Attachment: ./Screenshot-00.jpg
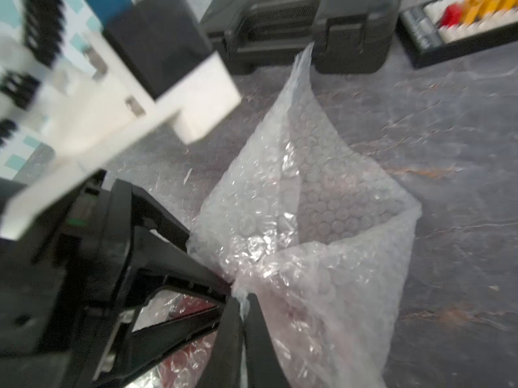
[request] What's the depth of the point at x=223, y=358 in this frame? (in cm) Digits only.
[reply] 6
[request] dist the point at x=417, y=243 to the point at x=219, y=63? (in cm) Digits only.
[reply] 19
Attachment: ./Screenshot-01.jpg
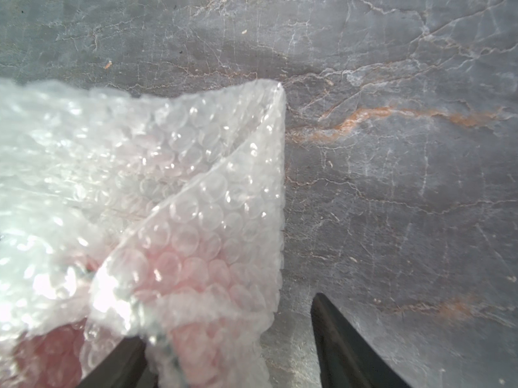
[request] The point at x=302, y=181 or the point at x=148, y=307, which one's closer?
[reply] point at x=148, y=307
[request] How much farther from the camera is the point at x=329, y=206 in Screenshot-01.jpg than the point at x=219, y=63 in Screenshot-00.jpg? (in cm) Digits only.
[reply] 6
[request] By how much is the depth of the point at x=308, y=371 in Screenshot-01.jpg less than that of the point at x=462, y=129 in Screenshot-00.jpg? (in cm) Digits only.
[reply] 7
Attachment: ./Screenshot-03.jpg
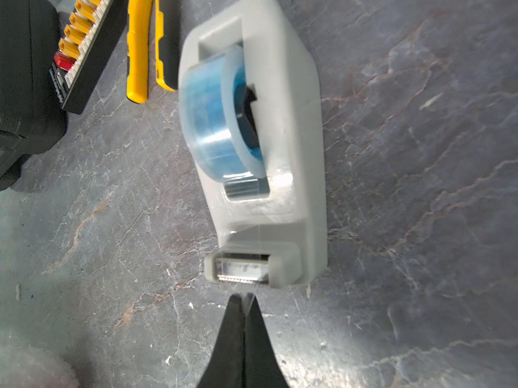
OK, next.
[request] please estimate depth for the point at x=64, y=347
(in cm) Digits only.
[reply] 24
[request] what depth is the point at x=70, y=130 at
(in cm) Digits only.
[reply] 26
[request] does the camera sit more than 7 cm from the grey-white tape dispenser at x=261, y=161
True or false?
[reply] True
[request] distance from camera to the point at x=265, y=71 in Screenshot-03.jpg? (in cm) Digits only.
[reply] 8
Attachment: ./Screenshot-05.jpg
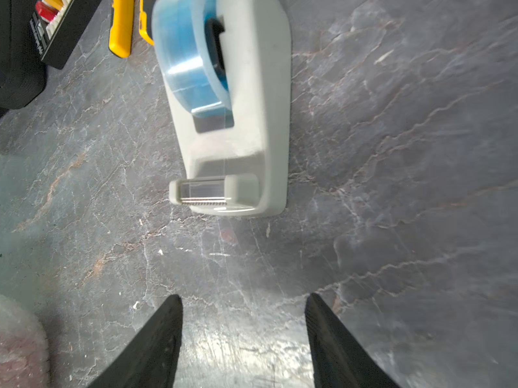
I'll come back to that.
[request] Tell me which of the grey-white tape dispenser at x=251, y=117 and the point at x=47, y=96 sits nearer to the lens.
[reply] grey-white tape dispenser at x=251, y=117
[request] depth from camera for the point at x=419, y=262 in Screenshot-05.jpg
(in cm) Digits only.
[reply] 10
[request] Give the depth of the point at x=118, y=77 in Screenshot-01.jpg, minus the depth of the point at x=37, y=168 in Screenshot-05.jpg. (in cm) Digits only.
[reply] -7
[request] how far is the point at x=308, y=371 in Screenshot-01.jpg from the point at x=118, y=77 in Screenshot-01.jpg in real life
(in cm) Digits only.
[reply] 26
